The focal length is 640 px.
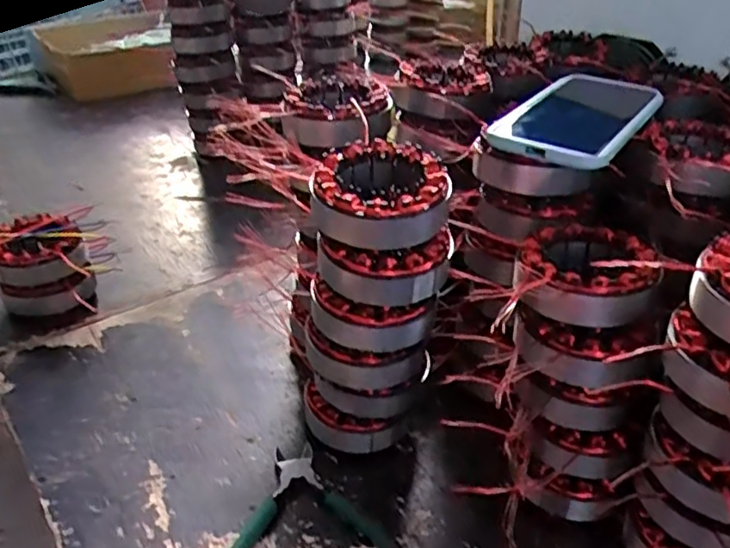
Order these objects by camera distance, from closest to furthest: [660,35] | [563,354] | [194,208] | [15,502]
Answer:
[563,354]
[660,35]
[194,208]
[15,502]

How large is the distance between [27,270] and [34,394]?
0.121 metres

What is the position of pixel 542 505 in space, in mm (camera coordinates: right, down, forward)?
(125, 163, 450)

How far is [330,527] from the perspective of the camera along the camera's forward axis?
45.0 cm

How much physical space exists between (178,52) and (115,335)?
1.566ft

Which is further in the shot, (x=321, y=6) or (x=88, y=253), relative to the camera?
(x=321, y=6)

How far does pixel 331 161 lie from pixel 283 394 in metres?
0.245

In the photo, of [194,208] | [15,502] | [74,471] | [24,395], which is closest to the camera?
[74,471]

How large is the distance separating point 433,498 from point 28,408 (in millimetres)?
349

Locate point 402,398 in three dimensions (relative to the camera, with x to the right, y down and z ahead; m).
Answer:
(0.028, 0.092, 0.473)

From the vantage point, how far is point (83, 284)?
639mm

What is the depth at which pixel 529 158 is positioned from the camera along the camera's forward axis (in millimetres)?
436

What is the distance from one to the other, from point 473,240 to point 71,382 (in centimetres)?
37.6

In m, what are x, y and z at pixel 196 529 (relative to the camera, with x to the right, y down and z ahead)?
(-0.117, 0.177, 0.444)

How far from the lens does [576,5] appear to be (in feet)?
2.304

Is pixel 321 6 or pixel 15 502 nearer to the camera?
pixel 321 6

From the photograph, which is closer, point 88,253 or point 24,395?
point 24,395

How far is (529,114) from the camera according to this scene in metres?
0.468

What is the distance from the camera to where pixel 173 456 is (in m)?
0.497

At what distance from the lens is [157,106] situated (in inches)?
55.72

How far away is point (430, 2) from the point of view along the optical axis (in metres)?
1.354

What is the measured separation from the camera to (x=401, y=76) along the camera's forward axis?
1.842 feet

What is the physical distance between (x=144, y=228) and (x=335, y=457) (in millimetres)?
457
